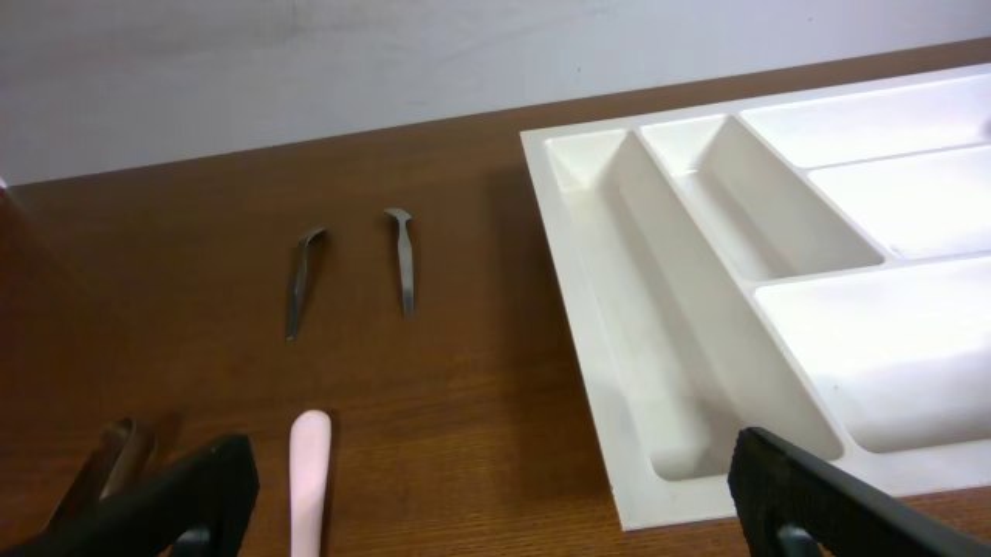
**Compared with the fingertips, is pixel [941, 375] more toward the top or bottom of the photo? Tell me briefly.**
Pixel [941, 375] is nearer the top of the photo than the fingertips.

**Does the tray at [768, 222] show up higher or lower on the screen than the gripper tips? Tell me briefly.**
In the shot, the tray at [768, 222] appears higher than the gripper tips.

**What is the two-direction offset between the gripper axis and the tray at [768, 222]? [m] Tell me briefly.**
Move 0.193m right and 0.048m down.

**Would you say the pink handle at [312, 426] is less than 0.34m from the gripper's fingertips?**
yes

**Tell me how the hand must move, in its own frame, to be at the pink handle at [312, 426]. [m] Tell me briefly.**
Move 0.101m left, 0.121m down and 0.141m forward.

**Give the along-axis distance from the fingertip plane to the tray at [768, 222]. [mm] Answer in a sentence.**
The along-axis distance from the fingertips to the tray at [768, 222] works out to 268mm.

